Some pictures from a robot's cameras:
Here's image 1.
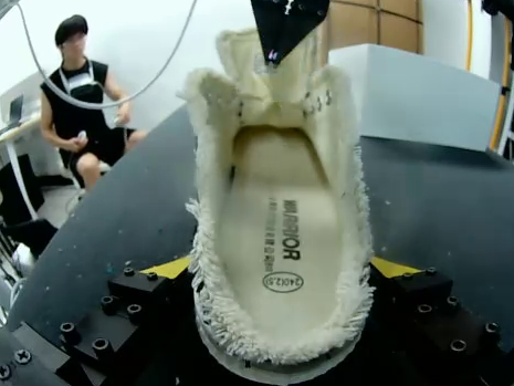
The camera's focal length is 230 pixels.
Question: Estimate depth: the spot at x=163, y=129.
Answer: The camera is 38.4 centimetres from the spot at x=163, y=129.

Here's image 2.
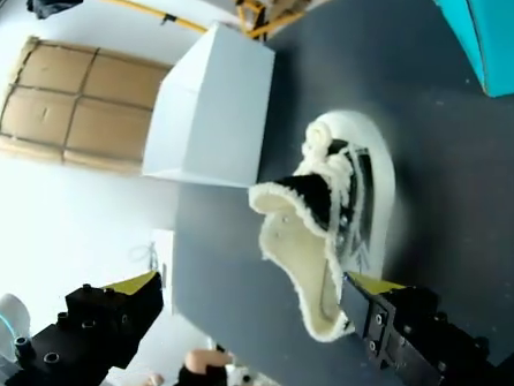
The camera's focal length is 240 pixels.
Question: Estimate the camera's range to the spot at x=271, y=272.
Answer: The depth is 37.7 centimetres.

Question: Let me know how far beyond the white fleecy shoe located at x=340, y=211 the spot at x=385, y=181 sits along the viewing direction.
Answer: Depth difference is 2.9 centimetres.

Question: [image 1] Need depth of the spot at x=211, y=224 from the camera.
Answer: 8.9 centimetres or so.

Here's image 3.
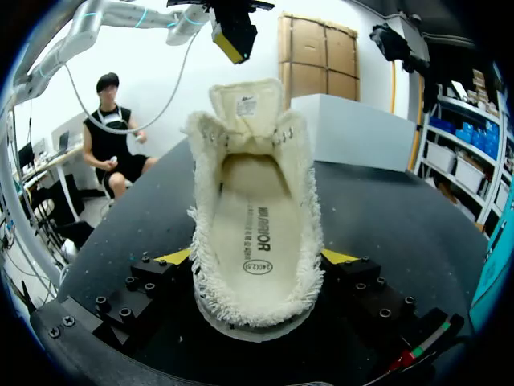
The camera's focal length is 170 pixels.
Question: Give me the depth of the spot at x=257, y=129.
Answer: Looks like 18.2 centimetres.

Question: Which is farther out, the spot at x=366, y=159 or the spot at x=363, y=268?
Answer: That would be the spot at x=366, y=159.

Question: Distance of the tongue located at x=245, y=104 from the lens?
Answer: Around 17.9 centimetres.

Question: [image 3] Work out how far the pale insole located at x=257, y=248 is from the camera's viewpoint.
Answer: 11.0 centimetres or so.

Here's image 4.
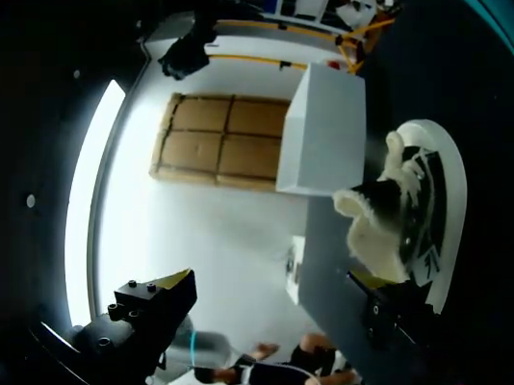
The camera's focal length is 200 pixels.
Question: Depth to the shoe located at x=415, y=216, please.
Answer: I'd say 13.9 centimetres.

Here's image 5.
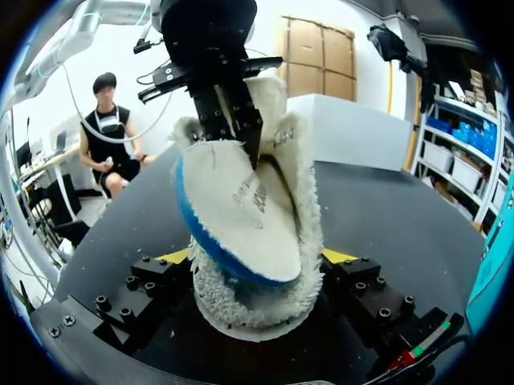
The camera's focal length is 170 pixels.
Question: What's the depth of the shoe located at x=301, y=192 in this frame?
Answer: The shoe located at x=301, y=192 sits about 9.4 centimetres away.

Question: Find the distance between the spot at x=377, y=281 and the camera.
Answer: The camera is 5.7 centimetres from the spot at x=377, y=281.

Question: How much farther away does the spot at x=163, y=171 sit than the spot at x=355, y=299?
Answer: That's about 23.1 centimetres.

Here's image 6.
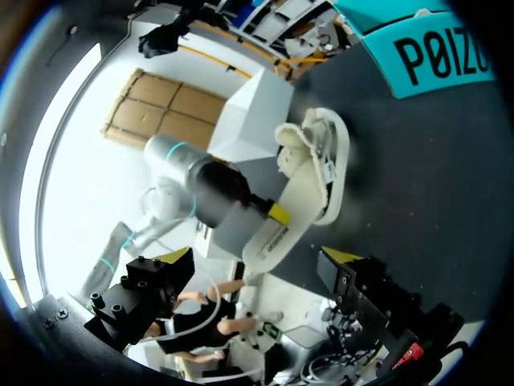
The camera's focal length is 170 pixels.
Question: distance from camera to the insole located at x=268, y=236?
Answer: Roughly 28.3 centimetres.

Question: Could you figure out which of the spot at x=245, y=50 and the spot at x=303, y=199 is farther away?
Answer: Farther: the spot at x=245, y=50

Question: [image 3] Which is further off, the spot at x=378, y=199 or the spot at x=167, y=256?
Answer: My answer is the spot at x=378, y=199.

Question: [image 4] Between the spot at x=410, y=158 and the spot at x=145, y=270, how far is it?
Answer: Roughly 192.0 centimetres in a straight line.

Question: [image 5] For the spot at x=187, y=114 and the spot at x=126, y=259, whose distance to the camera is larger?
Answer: I think the spot at x=187, y=114.

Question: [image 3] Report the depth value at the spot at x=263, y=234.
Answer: Somewhere near 12.2 centimetres.

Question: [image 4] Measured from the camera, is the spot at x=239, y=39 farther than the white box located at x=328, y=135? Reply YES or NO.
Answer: YES.

